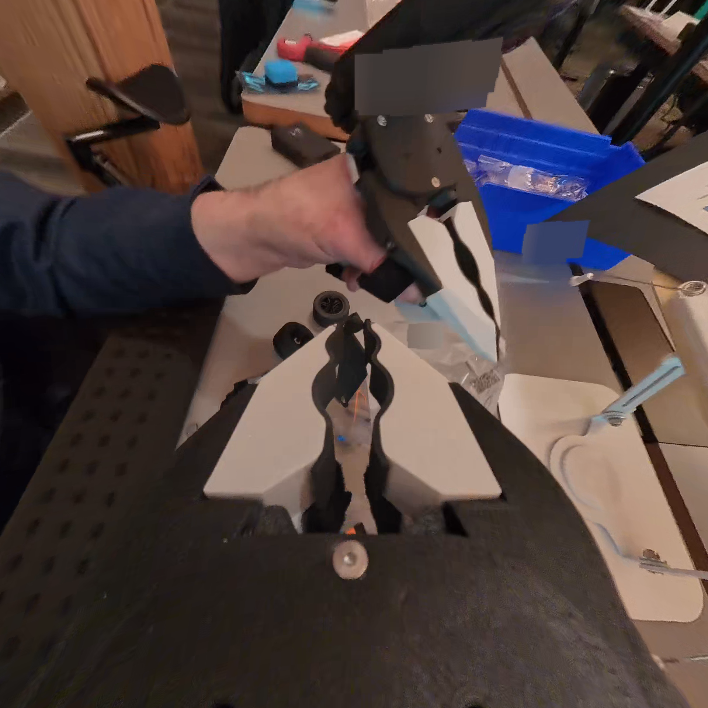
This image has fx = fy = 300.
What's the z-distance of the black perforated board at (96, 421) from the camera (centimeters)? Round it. 26 cm
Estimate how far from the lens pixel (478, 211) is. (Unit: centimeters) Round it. 19 cm
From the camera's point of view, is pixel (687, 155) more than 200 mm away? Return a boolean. true
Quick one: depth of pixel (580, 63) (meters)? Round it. 3.00 m
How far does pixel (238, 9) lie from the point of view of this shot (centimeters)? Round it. 84 cm
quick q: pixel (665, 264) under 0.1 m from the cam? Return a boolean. false
